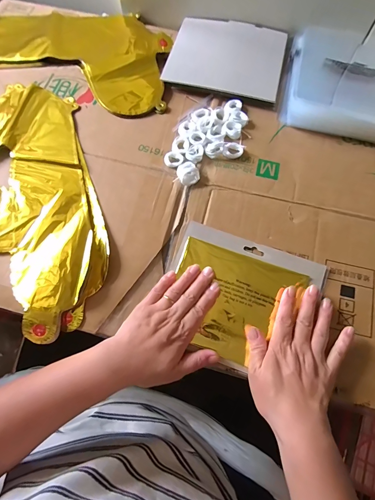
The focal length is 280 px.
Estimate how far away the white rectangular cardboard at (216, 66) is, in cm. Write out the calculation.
Endpoints: (172, 47), (282, 69)
Actual size ≈ 20.2 cm
Size in the image = √((282 − 172)² + (69 − 47)²) = 112 px
Depth = focal length × actual size / size in the image = 280 × 20.2 / 112 = 50.5 cm
